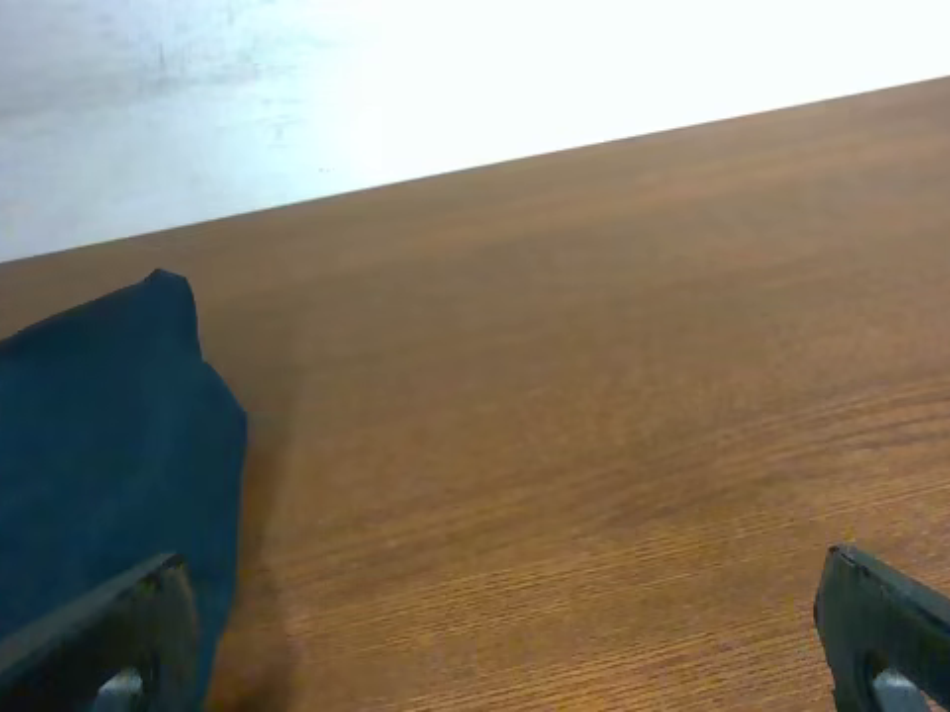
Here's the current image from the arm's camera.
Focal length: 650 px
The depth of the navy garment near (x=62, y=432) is 11.5 inches.
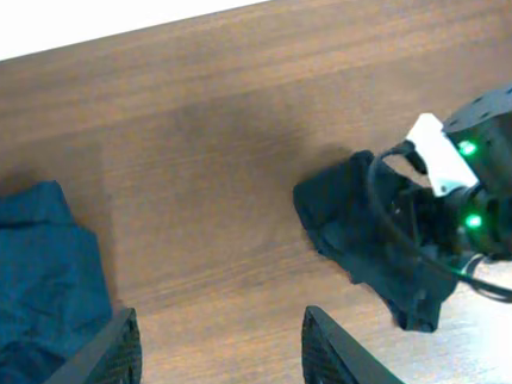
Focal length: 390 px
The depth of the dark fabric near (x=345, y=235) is 18.9 inches.
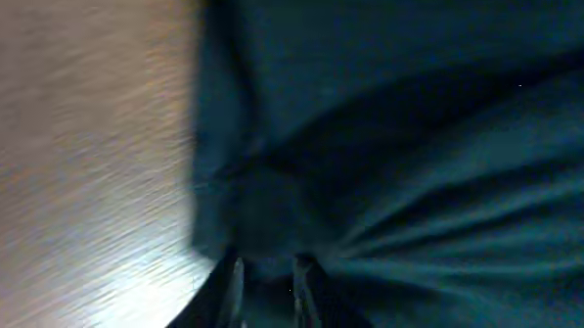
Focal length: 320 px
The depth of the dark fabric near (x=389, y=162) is 4.2 inches.
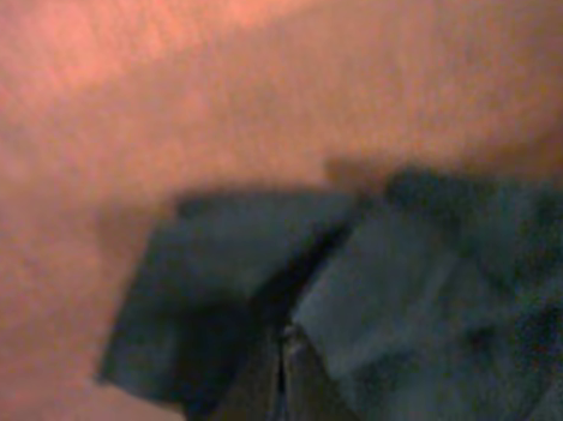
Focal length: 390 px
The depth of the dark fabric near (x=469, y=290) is 4.8 inches.
